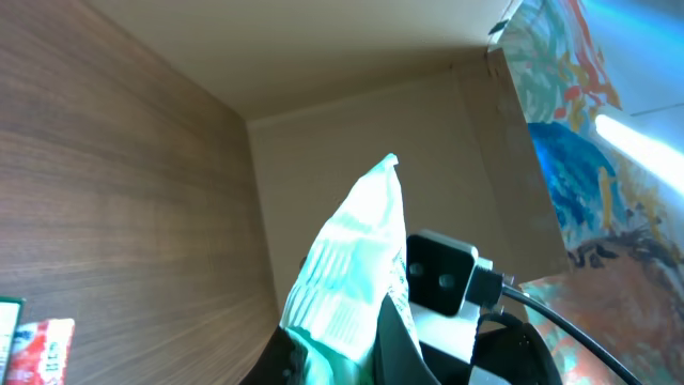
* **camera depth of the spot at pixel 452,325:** 0.20 metres.
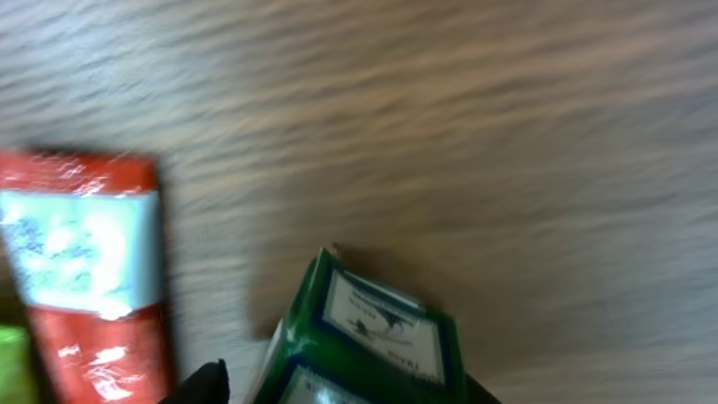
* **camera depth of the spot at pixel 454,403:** 0.07 metres.
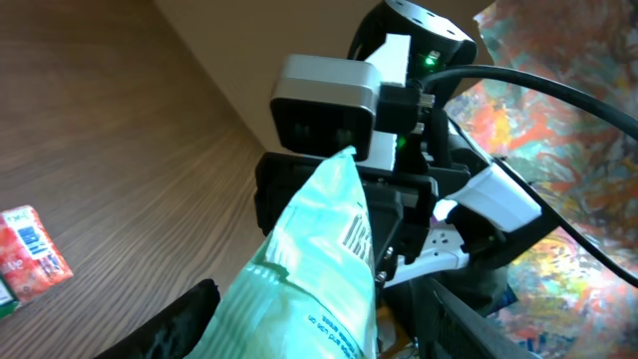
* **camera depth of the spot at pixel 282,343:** 0.07 metres.
